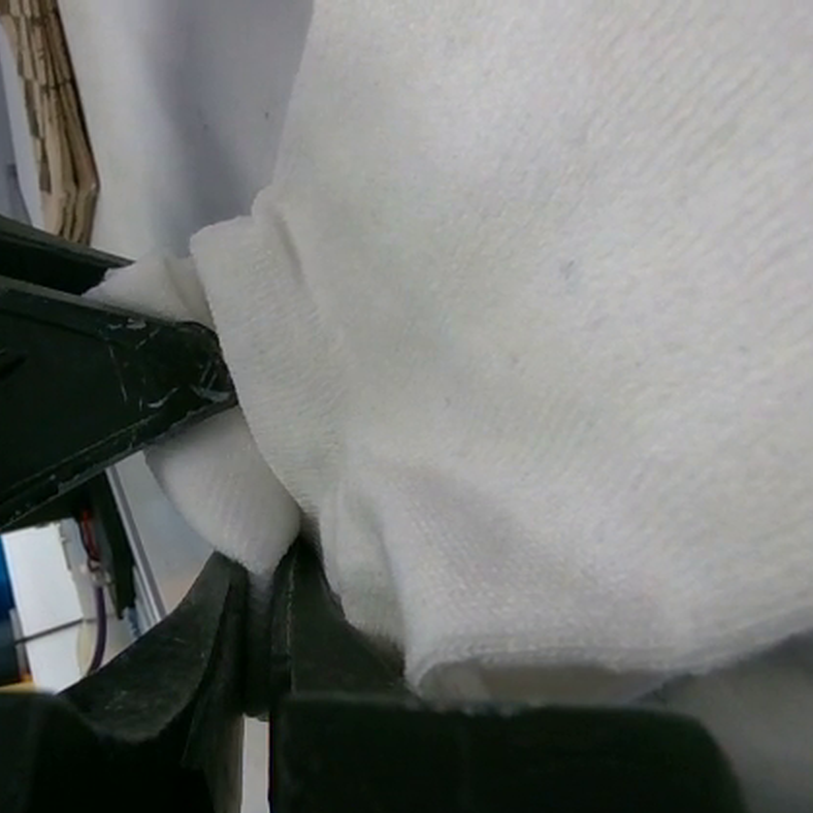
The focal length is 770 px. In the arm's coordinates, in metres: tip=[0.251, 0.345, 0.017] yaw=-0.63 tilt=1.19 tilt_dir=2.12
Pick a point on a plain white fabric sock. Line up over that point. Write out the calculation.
Plain white fabric sock: pixel (555, 295)
Where the gripper would land: (293, 550)
Gap right in the picture ≈ 0.059 m
Gap up in the picture ≈ 0.068 m
Picture right, in the arm's axes = (cos(yaw), sin(yaw)) = (cos(-0.63), sin(-0.63)) = (0.808, -0.589)
Picture up, in the arm's axes = (-sin(yaw), cos(yaw)) = (0.589, 0.808)
Move = gap right · picture right + gap up · picture up = 0.059 · (0.808, -0.589) + 0.068 · (0.589, 0.808) = (0.088, 0.020) m
New position = tip + move = (0.251, 0.345) + (0.088, 0.020) = (0.339, 0.365) m
Length of the move = √(0.088² + 0.020²) = 0.090 m
Lined up before moving (within 0.02 m)? 0.090 ≥ 0.02, so no
